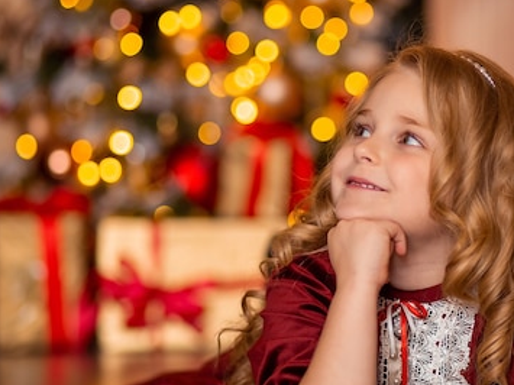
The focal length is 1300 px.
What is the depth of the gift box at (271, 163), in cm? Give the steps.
Endpoints: (219, 169), (313, 169)
True size ≈ 26.7 cm
Apparent size = 313 − 219 = 94 px
Distance from the camera = focal length × true size ÷ apparent size = 1300 × 26.7 ÷ 94 = 369.3 cm
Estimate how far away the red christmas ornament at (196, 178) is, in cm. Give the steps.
Endpoints: (195, 144), (195, 205)
True size ≈ 17.5 cm
Apparent size = 205 − 144 = 61 px
Distance from the camera = focal length × true size ÷ apparent size = 1300 × 17.5 ÷ 61 = 373.0 cm
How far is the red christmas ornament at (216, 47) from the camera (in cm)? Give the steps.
Endpoints: (216, 35), (216, 62)
True size ≈ 8.0 cm
Apparent size = 62 − 35 = 27 px
Distance from the camera = focal length × true size ÷ apparent size = 1300 × 8.0 ÷ 27 = 385.2 cm
